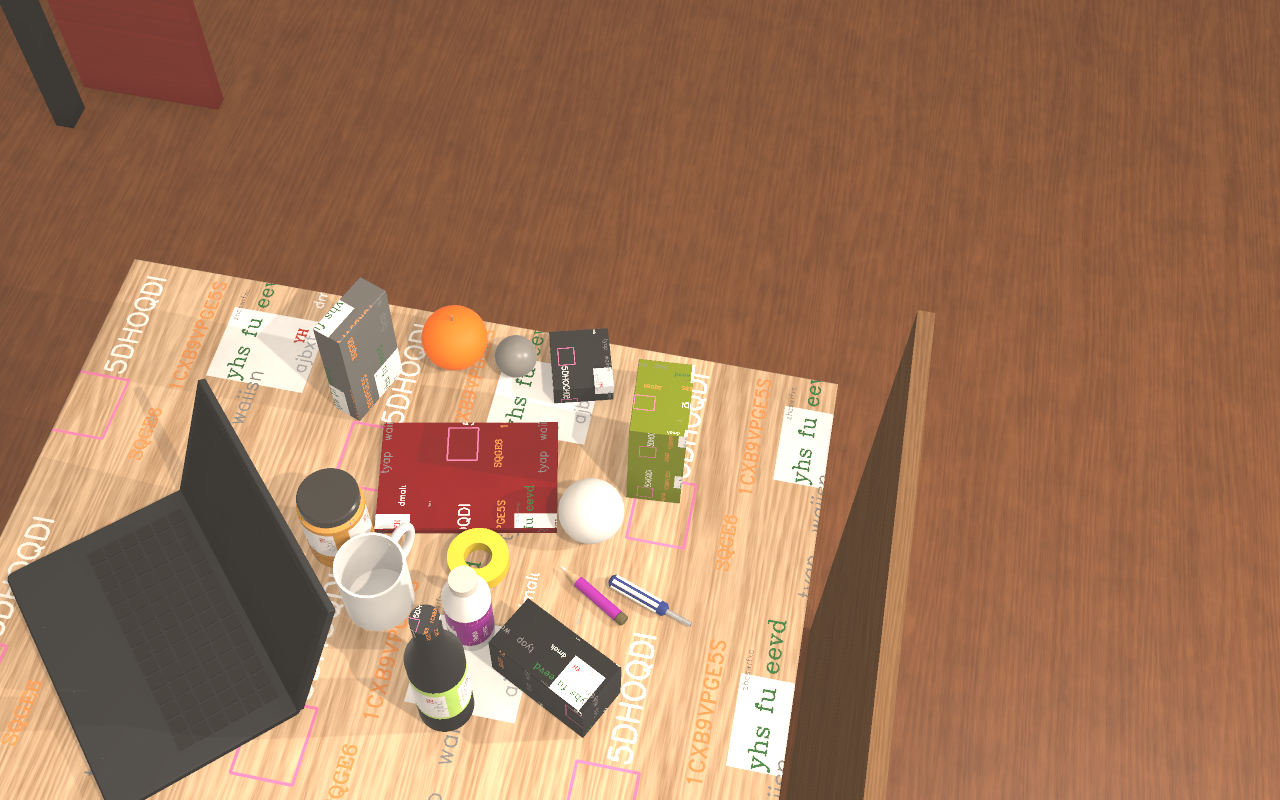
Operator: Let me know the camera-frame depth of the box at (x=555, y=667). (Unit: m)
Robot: 1.46
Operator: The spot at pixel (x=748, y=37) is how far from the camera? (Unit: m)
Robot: 3.15
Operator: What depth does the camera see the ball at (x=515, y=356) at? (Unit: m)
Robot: 1.69
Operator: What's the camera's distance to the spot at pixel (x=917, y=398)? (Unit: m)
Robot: 1.54
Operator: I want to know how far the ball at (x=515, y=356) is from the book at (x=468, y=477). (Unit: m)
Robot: 0.16
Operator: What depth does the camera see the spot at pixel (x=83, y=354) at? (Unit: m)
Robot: 2.66
